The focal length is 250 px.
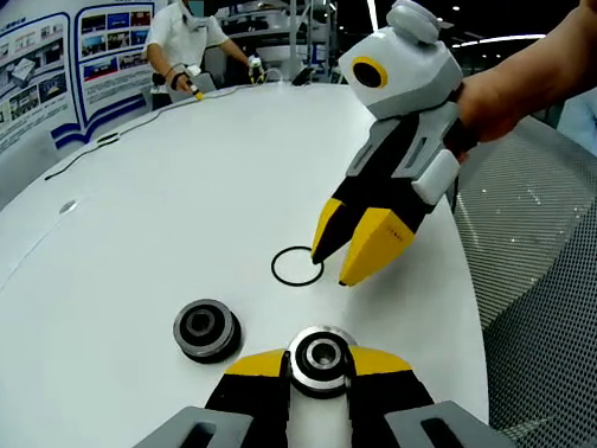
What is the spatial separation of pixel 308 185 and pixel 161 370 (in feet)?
0.846

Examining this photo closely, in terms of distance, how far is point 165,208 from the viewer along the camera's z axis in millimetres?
285

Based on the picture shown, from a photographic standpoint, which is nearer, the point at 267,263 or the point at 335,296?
the point at 335,296

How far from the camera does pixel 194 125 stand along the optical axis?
2.057 feet

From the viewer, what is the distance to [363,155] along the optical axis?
0.621 ft

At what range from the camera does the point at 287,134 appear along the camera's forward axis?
1.616 ft

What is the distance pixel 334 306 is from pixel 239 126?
520mm

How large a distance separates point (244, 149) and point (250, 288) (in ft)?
1.004

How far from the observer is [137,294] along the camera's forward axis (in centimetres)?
17.9

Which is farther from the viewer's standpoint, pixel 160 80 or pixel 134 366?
pixel 160 80

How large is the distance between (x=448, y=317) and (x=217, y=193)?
0.284m

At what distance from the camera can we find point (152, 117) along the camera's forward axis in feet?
2.808

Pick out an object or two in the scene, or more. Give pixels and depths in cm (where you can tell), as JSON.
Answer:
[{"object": "person", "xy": [186, 38], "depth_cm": 107.9}, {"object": "mesh chair", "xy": [559, 299]}, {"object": "loose black rubber ring", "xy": [296, 264]}]

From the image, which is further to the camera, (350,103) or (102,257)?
(350,103)

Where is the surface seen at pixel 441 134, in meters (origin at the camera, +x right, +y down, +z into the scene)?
(0.083, -0.054, 0.124)

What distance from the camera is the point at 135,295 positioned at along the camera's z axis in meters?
0.178

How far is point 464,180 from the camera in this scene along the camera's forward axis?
1.021 ft

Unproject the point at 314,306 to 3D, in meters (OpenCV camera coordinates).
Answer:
(0.011, 0.059, 0.173)
